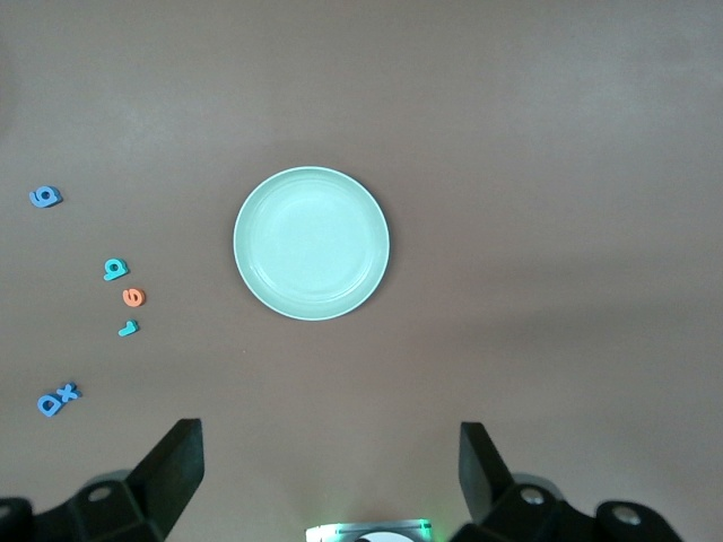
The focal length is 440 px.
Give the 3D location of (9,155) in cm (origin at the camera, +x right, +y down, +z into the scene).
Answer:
(-45.8, -15.2, 55.9)

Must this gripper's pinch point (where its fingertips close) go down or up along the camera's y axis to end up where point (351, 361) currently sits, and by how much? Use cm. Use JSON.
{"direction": "down", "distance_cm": 6.6}

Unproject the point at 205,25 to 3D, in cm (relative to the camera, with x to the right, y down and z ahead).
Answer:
(-19.3, -30.0, 52.5)

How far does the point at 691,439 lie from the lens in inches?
25.30

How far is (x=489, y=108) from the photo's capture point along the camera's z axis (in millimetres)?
544

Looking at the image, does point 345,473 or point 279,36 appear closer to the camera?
point 279,36

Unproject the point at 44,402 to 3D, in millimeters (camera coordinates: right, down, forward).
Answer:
(-464, 189, 628)

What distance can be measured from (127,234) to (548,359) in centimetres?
60.4

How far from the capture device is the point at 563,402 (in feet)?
2.068

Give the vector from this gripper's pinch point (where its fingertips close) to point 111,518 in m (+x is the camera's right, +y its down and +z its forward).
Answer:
(-0.046, -0.004, -0.066)

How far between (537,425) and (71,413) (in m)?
0.686

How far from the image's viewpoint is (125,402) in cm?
63.5

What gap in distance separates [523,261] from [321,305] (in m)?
0.278

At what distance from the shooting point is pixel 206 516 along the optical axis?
0.677 meters

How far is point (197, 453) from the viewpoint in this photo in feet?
0.471

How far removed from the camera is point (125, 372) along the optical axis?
62.4 cm

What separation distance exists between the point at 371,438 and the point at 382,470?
0.057m

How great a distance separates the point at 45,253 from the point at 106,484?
0.607 metres

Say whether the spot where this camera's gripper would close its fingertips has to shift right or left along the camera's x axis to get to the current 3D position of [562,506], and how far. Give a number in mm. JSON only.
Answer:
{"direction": "right", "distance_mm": 57}

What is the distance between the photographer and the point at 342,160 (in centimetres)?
55.9

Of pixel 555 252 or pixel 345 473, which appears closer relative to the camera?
pixel 555 252

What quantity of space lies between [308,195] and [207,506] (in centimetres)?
50.5

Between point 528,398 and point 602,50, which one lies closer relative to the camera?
point 602,50

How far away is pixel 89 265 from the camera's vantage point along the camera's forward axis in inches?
23.23

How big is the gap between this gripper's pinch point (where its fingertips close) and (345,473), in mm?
551
